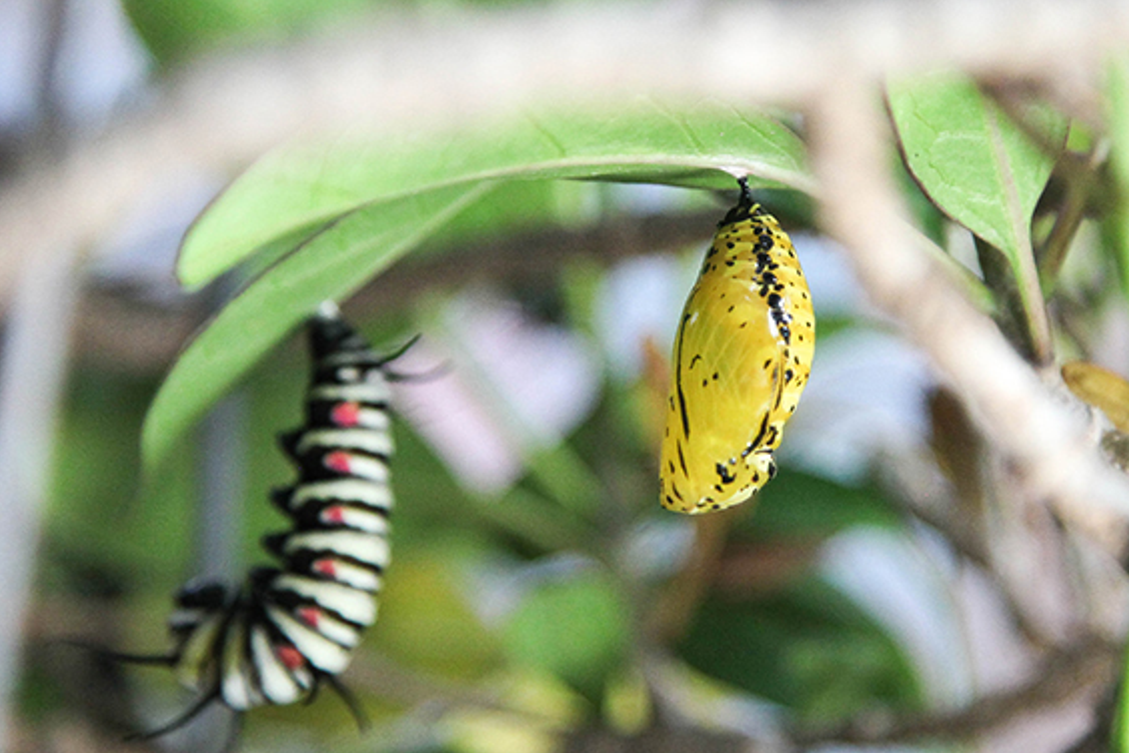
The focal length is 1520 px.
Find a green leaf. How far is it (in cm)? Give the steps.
Position in the image: (483, 159)
Edges: (195, 225), (789, 129)
Span in the image = √((789 - 195)² + (225 - 129)²) = 602 px
Actual span ≈ 5.9 cm
Distance = focal length · actual span / span in the image = 1520 · 5.9 / 602 = 14.9 cm
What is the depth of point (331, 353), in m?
0.225
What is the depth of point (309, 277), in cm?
16.3
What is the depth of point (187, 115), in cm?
8.3
